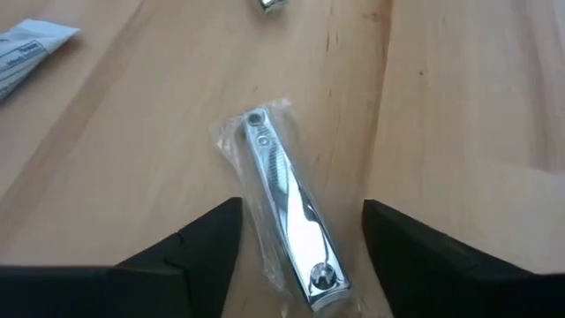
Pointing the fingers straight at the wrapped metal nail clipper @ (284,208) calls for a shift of 0.009 metres left and 0.007 metres up.
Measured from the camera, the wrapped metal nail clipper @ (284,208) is 0.096 metres away.
